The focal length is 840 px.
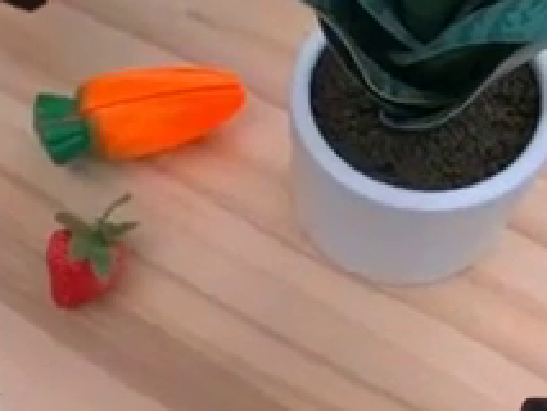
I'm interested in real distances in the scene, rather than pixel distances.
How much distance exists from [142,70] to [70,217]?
0.07 m

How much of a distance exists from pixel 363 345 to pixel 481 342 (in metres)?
0.05

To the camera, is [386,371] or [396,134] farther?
[386,371]

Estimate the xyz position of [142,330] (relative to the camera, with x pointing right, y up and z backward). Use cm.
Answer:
(-5.6, -5.3, -35.1)

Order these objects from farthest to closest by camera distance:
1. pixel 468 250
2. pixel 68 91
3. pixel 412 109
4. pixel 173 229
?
pixel 68 91 → pixel 173 229 → pixel 468 250 → pixel 412 109

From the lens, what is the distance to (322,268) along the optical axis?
362 millimetres

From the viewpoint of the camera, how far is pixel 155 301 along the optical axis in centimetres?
35.6

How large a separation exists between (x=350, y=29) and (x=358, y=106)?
6.0cm

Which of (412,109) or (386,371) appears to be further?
(386,371)

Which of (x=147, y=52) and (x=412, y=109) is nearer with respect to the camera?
(x=412, y=109)

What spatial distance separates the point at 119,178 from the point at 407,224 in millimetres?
143

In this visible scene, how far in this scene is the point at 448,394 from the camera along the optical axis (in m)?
0.34

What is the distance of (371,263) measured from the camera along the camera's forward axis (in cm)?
34.4

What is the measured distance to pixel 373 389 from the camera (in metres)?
0.34

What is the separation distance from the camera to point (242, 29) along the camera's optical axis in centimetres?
41.7

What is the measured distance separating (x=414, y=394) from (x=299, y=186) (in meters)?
0.10

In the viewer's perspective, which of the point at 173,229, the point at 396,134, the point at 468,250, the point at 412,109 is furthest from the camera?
the point at 173,229

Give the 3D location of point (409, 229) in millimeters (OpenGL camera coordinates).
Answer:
(48, -9, -309)

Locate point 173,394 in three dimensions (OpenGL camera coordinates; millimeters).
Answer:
(-42, -78, -338)

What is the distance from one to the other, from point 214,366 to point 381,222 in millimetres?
94

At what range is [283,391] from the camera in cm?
33.8

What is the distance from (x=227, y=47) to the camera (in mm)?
413

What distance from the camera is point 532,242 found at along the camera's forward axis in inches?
14.38
